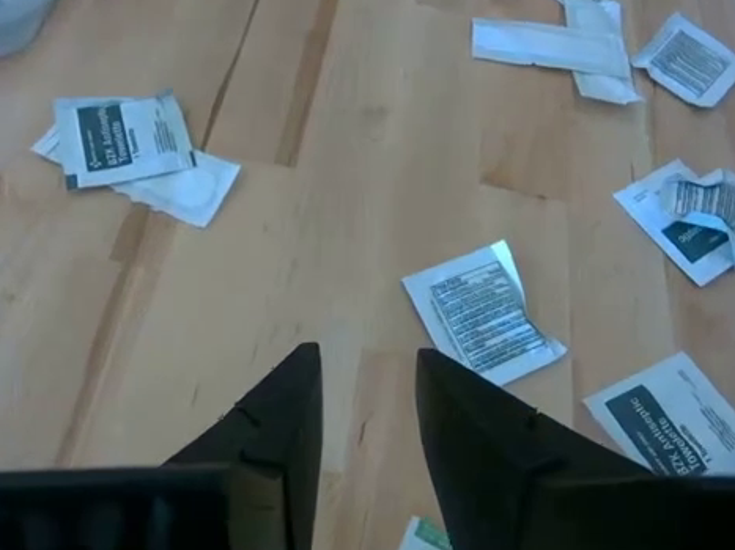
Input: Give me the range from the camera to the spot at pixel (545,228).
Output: ~24.3 centimeters
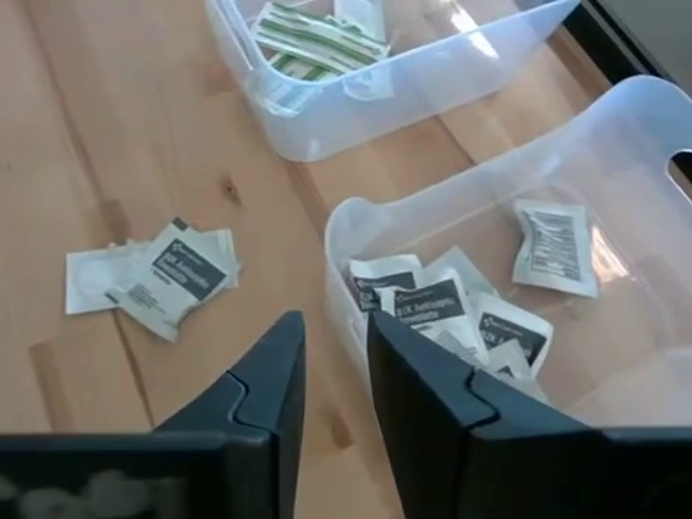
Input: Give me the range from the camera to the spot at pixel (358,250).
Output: ~26.5 centimeters
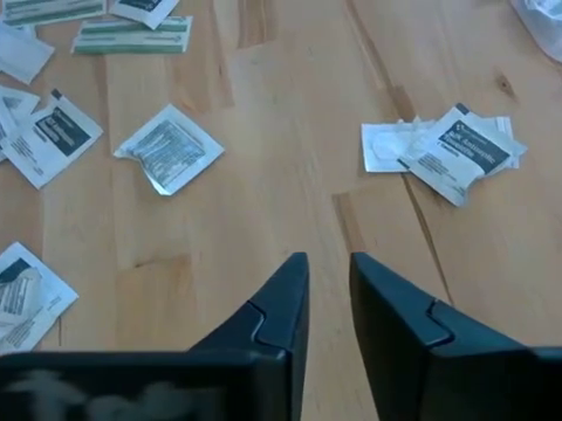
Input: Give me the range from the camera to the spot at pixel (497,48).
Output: ~24.5 centimeters
